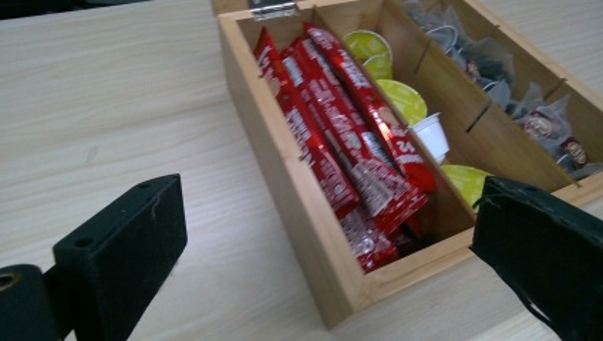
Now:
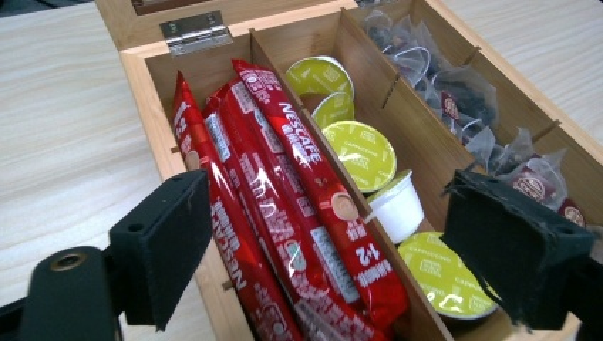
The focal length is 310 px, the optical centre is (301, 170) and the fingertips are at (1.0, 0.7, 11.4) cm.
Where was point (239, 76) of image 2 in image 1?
[307, 33]
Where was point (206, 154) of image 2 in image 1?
[285, 79]
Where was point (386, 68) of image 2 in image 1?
[420, 38]
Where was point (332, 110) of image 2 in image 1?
[375, 69]
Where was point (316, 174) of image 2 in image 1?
[367, 93]
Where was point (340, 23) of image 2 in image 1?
[383, 6]
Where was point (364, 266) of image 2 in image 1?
[403, 152]
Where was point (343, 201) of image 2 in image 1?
[387, 112]
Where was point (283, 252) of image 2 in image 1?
[344, 137]
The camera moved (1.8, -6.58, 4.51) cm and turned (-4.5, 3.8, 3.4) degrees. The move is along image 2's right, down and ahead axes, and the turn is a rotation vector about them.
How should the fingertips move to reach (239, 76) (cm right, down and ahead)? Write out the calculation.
In image 1: (307, 33)
Lens distortion: small
Corrected for the turn = (307, 33) rotated by (4.5, -3.8, -3.4) degrees = (277, 3)
Shift in y = 3 - 76 = -73 px
Pixels from centre = 3 - 170 = -167 px
Depth = (focal length * move down - pixels from centre * move ahead) / shift = (310 * (-6.58) - (-167) * 4.51) / (-73) = (-2039.8 - (-753.17)) / (-73) = -1286.63 / (-73) = 17.6 cm
Right of the camera = (x - centre x) * depth / focal length = (239 - 301) * 17.6 / 310 = -3.5 cm
Down from the camera = (y - centre y) * depth / focal length = (76 - 170) * 17.6 / 310 = -5.3 cm
From the fingertips = (right, down, depth) - fingertips = (-3.5, -5.3, 17.6) - (1.0, 0.7, 11.4) = (-4.5, -6.0, 6.2) cm
Between the fingers? no
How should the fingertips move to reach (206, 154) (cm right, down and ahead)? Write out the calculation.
In image 1: (285, 79)
Lens distortion: small
Corrected for the turn = (285, 79) rotated by (4.5, -3.8, -3.4) degrees = (257, 53)
Shift in y = 53 - 154 = -101 px
Pixels from centre = 53 - 170 = -117 px
Depth = (focal length * move down - pixels from centre * move ahead) / shift = (310 * (-6.58) - (-117) * 4.51) / (-101) = (-2039.8 - (-527.67)) / (-101) = -1512.13 / (-101) = 15.0 cm
Right of the camera = (x - centre x) * depth / focal length = (206 - 301) * 15.0 / 310 = -4.6 cm
Down from the camera = (y - centre y) * depth / focal length = (154 - 170) * 15.0 / 310 = -0.8 cm
From the fingertips = (right, down, depth) - fingertips = (-4.6, -0.8, 15.0) - (1.0, 0.7, 11.4) = (-5.6, -1.5, 3.6) cm
Between the fingers? no
